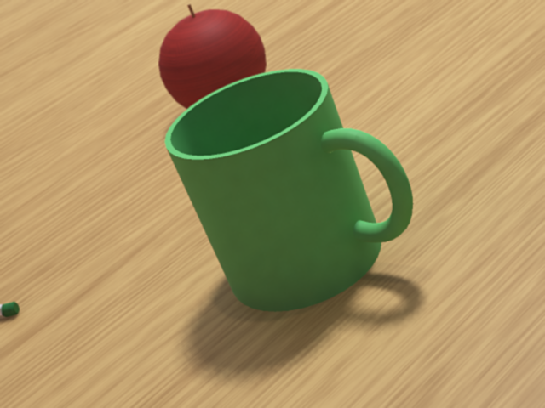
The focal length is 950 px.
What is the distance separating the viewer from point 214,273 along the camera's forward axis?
1.748 ft

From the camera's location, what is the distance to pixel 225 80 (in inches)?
26.61

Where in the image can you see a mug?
[284,189]

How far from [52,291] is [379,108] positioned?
24.3cm

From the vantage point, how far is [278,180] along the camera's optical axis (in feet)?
1.446

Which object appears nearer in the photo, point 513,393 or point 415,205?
point 513,393

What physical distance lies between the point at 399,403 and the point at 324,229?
9.9 cm

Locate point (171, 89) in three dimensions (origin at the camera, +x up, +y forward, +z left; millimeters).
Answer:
(83, 694, 74)

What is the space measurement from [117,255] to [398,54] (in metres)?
0.259

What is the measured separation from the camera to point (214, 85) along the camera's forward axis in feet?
2.219

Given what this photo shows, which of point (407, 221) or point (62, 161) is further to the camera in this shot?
point (62, 161)

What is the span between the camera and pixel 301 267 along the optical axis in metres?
0.464

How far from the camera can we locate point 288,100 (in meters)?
0.504

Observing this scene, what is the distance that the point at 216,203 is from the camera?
1.487ft

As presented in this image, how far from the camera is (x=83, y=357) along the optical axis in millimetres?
507

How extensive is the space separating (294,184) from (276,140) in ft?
0.081

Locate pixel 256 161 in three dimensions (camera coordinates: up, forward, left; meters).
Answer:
(0.020, 0.434, 0.007)

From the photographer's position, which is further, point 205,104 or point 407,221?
point 205,104
